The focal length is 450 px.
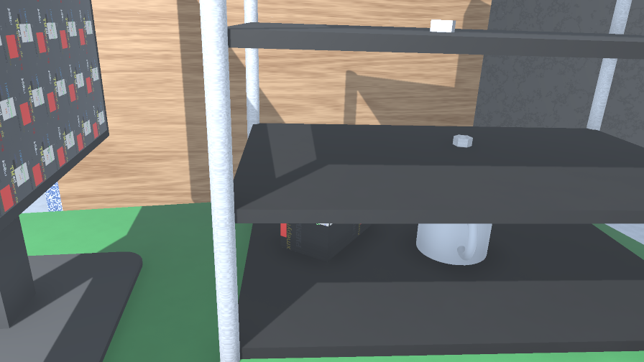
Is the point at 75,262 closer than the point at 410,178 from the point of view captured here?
No

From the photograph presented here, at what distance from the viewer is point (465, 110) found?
3.368ft

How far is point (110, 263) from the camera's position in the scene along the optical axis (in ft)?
1.691

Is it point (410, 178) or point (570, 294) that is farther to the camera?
point (570, 294)

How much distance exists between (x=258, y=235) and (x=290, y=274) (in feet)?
0.333

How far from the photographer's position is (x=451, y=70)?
3.235 feet

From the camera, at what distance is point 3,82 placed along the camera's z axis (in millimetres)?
389

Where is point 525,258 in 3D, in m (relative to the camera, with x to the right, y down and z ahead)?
(0.250, 0.096, 0.553)

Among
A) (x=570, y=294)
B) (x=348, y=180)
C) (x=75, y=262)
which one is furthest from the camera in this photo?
(x=75, y=262)

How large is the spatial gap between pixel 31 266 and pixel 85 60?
0.265 meters

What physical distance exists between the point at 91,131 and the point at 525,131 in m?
0.590

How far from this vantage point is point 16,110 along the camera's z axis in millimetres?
408

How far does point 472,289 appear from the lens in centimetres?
48.7

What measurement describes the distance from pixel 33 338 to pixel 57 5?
1.157 feet

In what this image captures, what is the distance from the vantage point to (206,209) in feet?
2.267

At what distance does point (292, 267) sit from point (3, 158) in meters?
0.297

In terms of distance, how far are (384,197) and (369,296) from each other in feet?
0.458

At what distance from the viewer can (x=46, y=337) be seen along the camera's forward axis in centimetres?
39.8

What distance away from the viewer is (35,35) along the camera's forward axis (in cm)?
44.9

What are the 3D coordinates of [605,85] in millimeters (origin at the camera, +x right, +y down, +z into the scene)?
(394, -133, 626)

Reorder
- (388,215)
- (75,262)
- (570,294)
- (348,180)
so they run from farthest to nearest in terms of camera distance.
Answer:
(75,262), (570,294), (348,180), (388,215)

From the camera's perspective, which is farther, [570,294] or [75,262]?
[75,262]

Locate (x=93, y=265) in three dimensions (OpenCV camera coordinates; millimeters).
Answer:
(-260, 96, 511)
